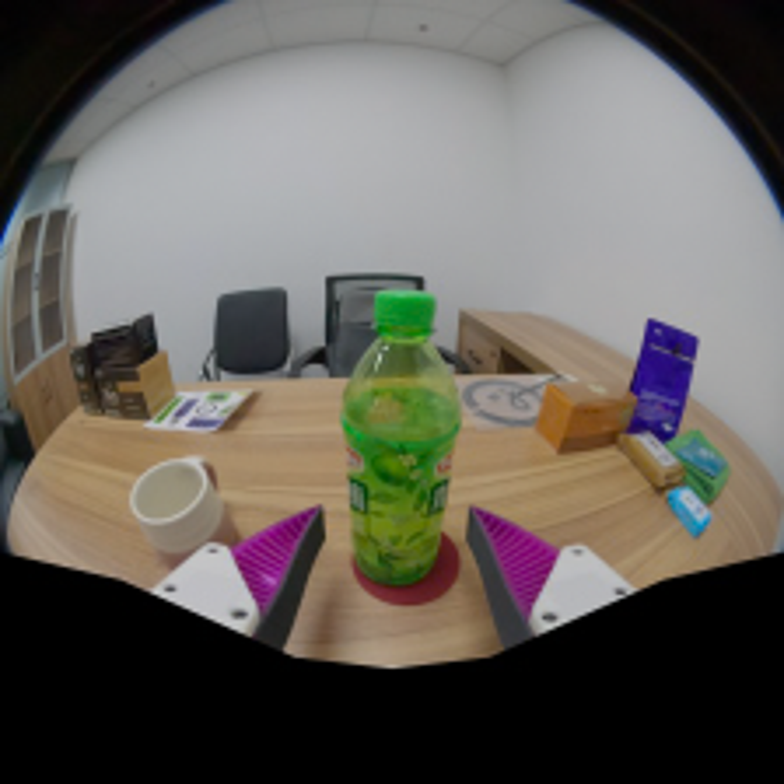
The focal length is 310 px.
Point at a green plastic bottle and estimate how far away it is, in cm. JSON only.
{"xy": [400, 400], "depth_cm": 13.6}
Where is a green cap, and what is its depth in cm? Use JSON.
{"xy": [393, 306], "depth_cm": 13.1}
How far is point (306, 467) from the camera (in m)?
0.331
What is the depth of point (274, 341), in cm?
128.2
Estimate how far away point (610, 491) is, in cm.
28.0
